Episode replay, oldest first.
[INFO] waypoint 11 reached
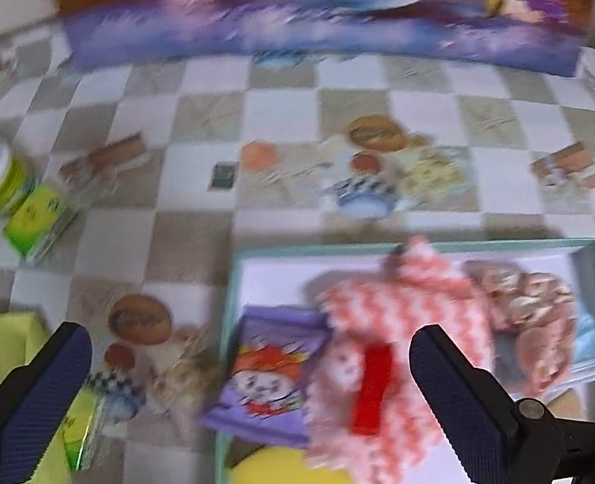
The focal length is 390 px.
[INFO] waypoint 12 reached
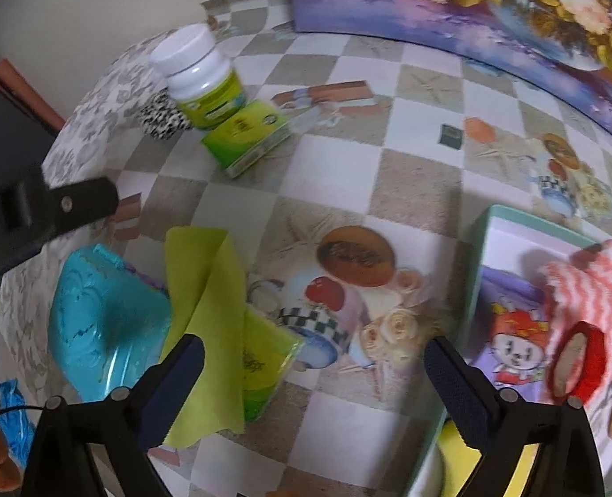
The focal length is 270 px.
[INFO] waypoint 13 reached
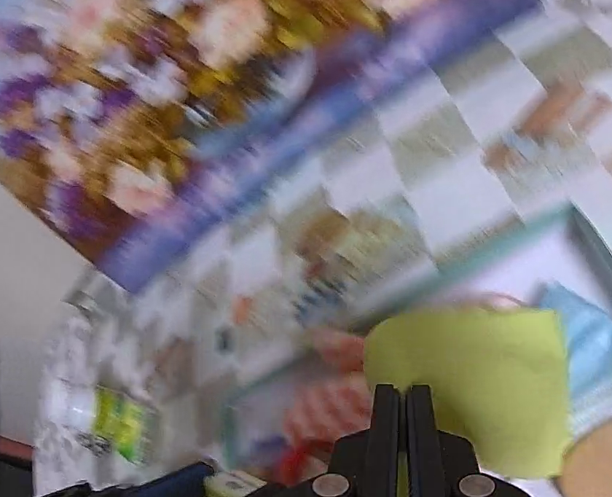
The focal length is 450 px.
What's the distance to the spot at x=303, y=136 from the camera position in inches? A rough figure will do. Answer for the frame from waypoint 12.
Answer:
8
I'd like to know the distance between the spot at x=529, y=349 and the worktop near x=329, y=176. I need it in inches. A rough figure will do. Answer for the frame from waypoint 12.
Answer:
7
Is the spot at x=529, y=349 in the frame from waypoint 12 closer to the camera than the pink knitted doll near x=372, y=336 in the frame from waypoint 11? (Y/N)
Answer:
Y
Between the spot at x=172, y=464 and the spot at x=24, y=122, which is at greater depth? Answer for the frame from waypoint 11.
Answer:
spot at x=24, y=122
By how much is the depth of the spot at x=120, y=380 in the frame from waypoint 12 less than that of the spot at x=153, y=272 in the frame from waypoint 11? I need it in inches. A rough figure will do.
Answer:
7
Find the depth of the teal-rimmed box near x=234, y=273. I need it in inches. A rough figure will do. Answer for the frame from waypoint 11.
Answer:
10
